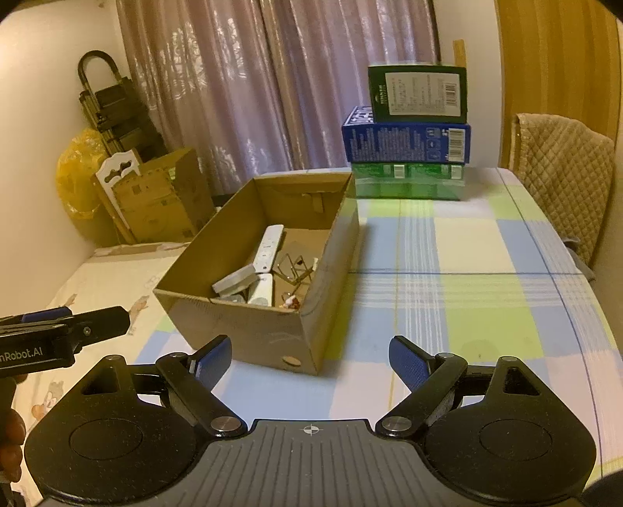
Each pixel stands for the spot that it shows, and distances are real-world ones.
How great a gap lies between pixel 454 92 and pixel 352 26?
1.102 m

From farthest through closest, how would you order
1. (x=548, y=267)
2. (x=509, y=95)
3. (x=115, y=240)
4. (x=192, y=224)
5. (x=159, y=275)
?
(x=115, y=240) → (x=192, y=224) → (x=159, y=275) → (x=509, y=95) → (x=548, y=267)

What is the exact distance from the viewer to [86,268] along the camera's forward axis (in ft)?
4.254

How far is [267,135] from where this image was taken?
1632 mm

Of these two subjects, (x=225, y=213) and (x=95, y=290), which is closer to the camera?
(x=225, y=213)

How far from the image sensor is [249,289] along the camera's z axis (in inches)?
19.36

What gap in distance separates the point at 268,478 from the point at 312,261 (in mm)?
494

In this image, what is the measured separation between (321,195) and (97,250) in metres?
1.544

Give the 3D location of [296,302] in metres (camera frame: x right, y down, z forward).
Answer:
(-0.019, 0.048, 0.426)

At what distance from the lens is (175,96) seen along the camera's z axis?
59.86 inches

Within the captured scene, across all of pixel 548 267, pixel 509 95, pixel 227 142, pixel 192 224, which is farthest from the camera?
pixel 227 142

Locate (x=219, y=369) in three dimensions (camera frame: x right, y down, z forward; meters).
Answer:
(-0.037, 0.041, 0.110)

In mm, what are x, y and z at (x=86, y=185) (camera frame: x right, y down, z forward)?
(-1152, -434, 1138)

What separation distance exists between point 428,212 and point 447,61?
1007mm

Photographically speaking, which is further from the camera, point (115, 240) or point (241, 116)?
point (241, 116)

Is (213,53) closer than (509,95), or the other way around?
(509,95)

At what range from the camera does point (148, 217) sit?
1253 mm

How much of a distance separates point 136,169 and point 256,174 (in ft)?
2.556

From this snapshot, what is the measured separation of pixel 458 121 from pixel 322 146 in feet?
3.961

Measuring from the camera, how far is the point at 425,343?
36.9 cm

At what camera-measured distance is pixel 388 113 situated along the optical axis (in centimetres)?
52.9

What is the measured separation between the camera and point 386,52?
114.4 centimetres

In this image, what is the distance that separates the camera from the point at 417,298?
0.433 meters
